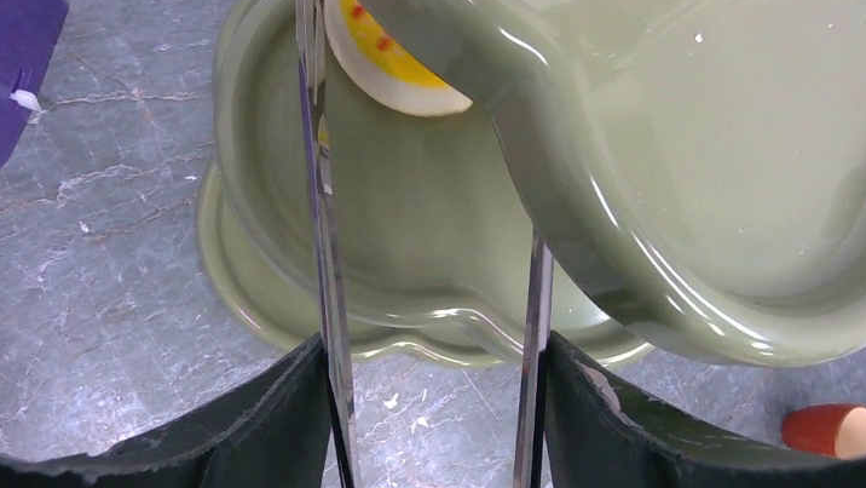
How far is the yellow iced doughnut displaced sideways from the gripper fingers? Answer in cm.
left 1.7 centimeters
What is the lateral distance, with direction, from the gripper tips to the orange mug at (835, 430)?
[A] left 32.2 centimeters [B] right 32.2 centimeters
B
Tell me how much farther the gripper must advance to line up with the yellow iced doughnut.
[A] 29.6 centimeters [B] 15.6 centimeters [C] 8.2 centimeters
C
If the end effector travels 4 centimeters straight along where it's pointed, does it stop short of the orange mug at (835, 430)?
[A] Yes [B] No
A
